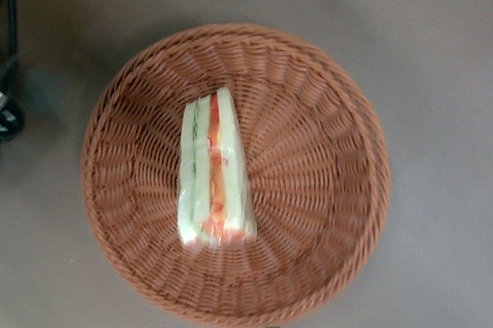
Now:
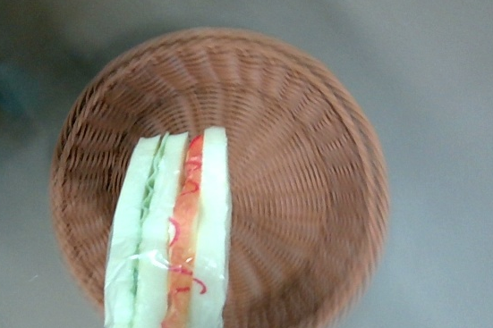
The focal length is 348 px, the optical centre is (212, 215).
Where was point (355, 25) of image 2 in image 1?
[356, 9]
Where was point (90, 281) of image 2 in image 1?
[120, 262]
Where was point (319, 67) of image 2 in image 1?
[320, 54]
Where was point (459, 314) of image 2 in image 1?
[469, 282]
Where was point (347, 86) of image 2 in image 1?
[350, 69]
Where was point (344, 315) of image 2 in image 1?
[356, 287]
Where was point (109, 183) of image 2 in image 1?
[133, 172]
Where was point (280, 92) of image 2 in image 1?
[286, 79]
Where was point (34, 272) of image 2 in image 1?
[70, 257]
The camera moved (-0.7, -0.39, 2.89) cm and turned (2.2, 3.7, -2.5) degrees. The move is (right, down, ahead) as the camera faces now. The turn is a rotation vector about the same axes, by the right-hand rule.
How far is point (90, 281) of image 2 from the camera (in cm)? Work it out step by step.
Same point in image 1: (120, 262)
Lens distortion: small
With the camera's turn undone = (120, 262) rotated by (-2.2, -3.7, 2.5) degrees = (93, 272)
Disparity in y = 272 - 281 = -9 px, too small to triangulate
Depth by eye ~ 33.5 cm
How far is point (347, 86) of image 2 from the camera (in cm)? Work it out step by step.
Same point in image 1: (350, 69)
Lens distortion: small
With the camera's turn undone = (350, 69) rotated by (-2.2, -3.7, 2.5) degrees = (328, 93)
Disparity in x = 328 - 347 = -19 px
Pixels from centre = 328 - 212 = 116 px
Depth = (focal length * move right - pixels from centre * move ahead) / disparity = (348 * (-0.7) - 116 * 2.89) / (-19) = (-243.6 - 335.24) / (-19) = -578.84 / (-19) = 30.5 cm
